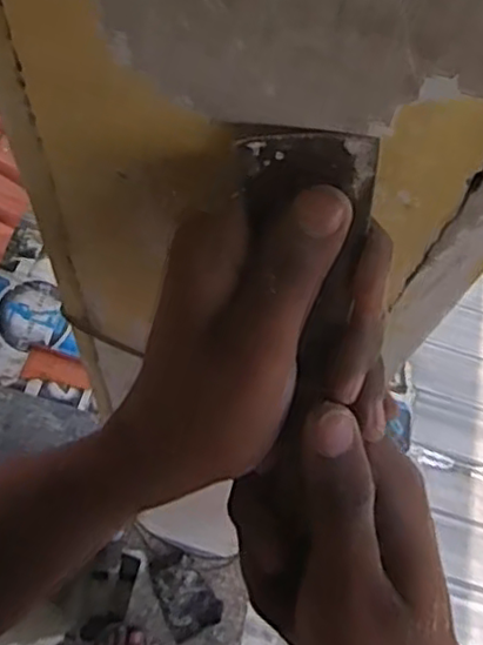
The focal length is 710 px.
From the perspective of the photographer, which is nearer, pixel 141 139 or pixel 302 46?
pixel 302 46

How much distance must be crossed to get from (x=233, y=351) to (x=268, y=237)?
0.04 meters

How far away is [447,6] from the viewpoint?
0.17m

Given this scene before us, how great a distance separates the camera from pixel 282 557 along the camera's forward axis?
0.899 feet

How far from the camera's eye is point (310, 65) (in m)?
0.20

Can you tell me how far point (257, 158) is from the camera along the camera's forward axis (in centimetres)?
22.6

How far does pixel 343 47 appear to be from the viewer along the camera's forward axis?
18.5cm

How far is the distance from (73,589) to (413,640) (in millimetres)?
2113

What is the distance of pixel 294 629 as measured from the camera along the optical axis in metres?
0.27

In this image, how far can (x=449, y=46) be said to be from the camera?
0.18 metres

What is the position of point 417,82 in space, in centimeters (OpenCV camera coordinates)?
(4.9, -6.7, 19.2)

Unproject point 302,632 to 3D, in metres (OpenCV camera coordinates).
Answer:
(0.019, 0.098, 0.269)

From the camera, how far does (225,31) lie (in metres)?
0.19

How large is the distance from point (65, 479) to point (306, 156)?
16.4cm

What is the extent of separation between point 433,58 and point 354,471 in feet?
0.44

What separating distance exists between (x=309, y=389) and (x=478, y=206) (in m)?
0.08

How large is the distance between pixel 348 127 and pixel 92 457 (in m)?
0.16

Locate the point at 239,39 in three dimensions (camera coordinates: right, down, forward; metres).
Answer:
(0.000, -0.080, 0.191)

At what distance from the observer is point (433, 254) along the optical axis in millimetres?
275
